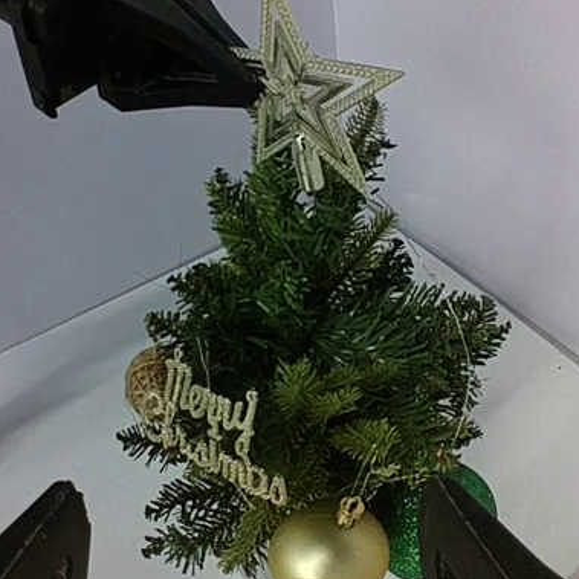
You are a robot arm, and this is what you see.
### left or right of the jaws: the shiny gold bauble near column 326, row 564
Right.

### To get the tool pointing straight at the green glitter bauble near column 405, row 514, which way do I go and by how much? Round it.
8cm to the right and 15cm down.

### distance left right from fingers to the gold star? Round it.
2cm to the right.

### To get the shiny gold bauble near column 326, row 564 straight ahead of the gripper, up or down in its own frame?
Down.

